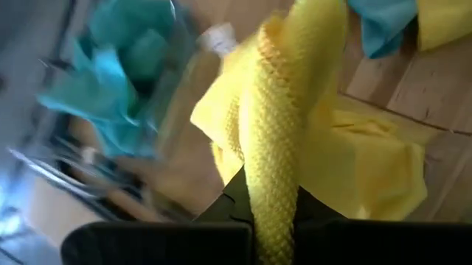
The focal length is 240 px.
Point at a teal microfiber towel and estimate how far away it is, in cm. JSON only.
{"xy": [87, 89], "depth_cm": 26.2}
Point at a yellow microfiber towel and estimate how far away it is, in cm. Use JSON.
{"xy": [293, 153], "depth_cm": 7.3}
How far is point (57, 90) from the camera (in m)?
0.275
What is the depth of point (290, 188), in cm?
7.1
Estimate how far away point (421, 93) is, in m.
0.248
